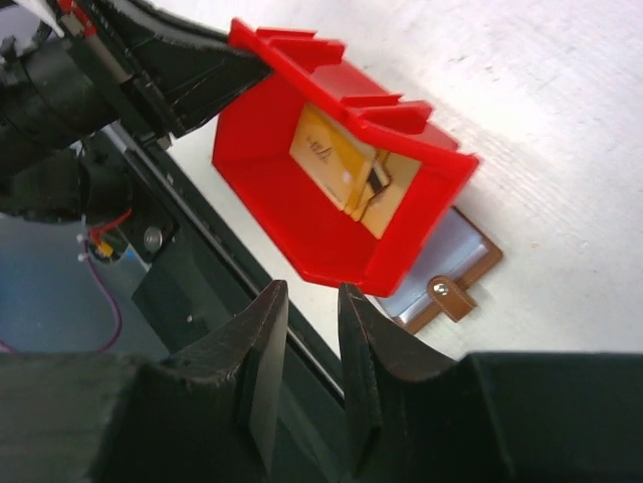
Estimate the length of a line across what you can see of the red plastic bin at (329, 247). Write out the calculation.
Physical size ≈ 12.6 cm
Edge pixels: (263, 227), (368, 78)
Apparent size = √((368 - 263)² + (227 - 78)²) = 182 px
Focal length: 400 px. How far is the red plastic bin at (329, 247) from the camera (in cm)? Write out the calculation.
Distance from the camera = focal length × physical size / apparent size = 400 × 12.6 / 182 = 27.7 cm
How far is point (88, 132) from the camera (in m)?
0.25
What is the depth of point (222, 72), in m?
0.27
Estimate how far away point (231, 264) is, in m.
0.44
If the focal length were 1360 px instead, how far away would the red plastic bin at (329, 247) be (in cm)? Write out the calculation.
Distance from the camera = focal length × physical size / apparent size = 1360 × 12.6 / 182 = 94.2 cm
